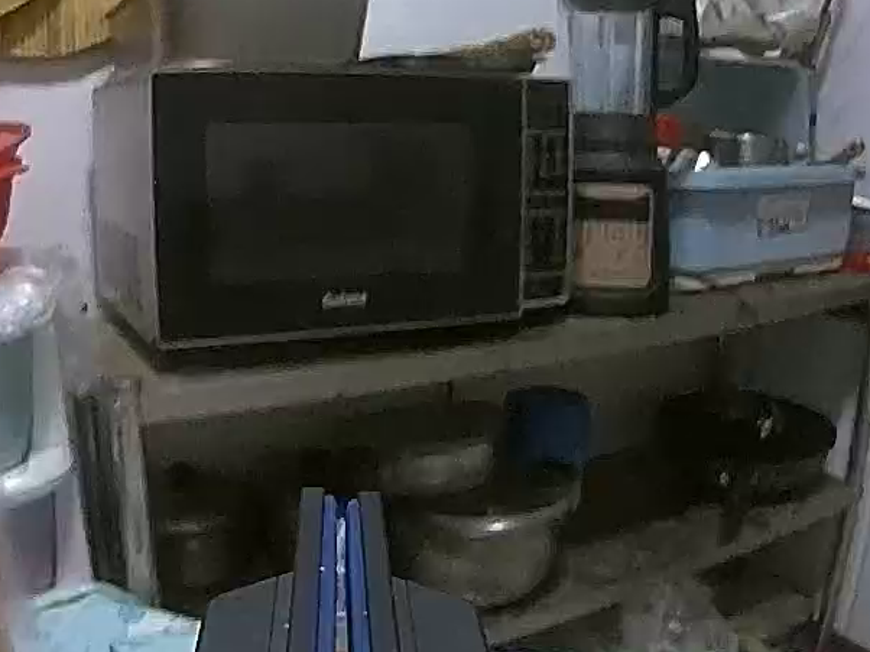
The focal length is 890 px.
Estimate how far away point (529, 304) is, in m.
0.97
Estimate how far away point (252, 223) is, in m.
0.82
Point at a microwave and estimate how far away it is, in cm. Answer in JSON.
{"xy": [253, 203], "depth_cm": 81.6}
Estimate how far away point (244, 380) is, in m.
0.82
